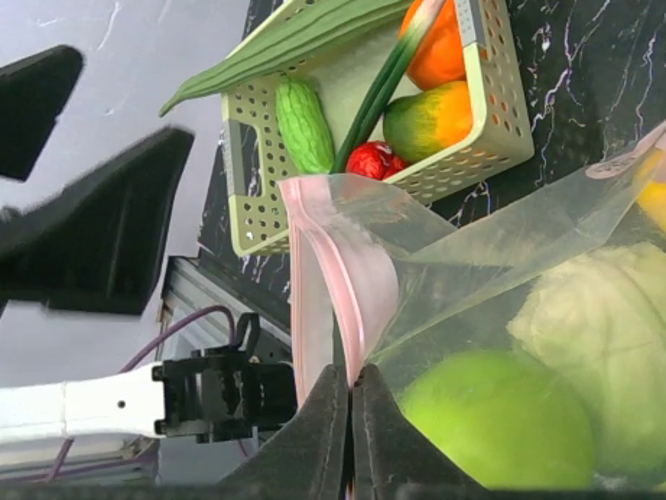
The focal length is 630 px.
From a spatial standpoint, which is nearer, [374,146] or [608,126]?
[608,126]

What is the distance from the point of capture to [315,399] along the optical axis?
0.382 feet

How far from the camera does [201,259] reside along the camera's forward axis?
0.833 metres

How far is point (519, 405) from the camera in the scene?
0.206 metres

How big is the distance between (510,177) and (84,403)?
385 millimetres

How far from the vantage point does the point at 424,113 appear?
466 mm

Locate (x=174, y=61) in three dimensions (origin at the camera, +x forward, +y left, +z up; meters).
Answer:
(0.789, 0.193, 0.229)

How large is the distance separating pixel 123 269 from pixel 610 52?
34.3 centimetres

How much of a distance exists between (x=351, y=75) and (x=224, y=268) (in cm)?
29.4

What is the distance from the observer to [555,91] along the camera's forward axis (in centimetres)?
45.1

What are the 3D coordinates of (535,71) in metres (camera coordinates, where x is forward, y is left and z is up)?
(0.466, -0.150, 0.131)

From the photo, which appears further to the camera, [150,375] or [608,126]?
[150,375]

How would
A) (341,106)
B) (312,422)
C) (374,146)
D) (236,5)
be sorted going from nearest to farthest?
(312,422) < (374,146) < (341,106) < (236,5)

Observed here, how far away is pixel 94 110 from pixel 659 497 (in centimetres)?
79.8

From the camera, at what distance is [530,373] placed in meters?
0.214

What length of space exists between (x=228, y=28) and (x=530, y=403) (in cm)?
72.0

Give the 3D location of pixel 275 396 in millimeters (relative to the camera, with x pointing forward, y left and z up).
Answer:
(575, 53, -136)

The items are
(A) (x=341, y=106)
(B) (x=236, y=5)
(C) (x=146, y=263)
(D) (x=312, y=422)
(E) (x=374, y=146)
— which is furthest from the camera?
(B) (x=236, y=5)

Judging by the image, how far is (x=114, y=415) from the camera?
1.685ft

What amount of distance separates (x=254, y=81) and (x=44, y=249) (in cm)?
43.9

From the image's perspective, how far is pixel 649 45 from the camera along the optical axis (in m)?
0.401

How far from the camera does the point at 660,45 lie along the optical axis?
395 mm
